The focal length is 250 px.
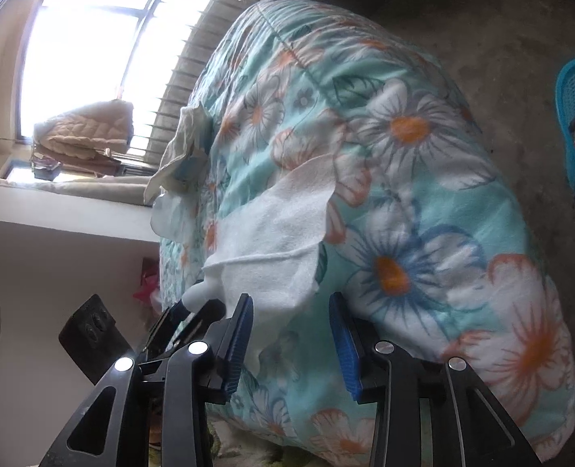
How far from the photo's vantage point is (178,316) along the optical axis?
22.5 centimetres

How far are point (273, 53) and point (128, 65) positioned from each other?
2.33m

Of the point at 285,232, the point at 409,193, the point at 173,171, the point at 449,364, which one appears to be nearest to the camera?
the point at 449,364

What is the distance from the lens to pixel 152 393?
63 mm

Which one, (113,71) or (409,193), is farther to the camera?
(113,71)

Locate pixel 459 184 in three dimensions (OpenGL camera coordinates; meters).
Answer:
(0.058, 0.017, -0.069)

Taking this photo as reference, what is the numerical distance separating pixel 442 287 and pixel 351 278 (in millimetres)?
39

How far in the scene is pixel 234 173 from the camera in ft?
0.63

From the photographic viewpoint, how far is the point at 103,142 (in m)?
1.43

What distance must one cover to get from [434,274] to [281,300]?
0.07 m

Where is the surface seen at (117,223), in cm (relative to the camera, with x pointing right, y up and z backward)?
(-100.7, 6.7, -122.0)

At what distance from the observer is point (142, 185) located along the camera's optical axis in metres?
1.42

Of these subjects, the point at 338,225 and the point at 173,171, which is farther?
the point at 173,171

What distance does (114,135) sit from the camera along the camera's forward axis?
1.51 metres

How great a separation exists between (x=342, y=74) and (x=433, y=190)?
76 mm

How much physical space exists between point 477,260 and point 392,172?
45 millimetres

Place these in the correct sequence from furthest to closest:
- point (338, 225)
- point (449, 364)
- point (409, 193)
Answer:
point (338, 225) > point (409, 193) > point (449, 364)

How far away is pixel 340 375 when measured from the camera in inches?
3.86

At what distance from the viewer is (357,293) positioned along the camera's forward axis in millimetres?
98

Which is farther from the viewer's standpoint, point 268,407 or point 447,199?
point 268,407

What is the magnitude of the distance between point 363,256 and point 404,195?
0.03 metres

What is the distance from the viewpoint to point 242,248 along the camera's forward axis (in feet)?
0.51

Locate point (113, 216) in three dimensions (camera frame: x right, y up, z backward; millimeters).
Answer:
(-1051, 111, -1233)
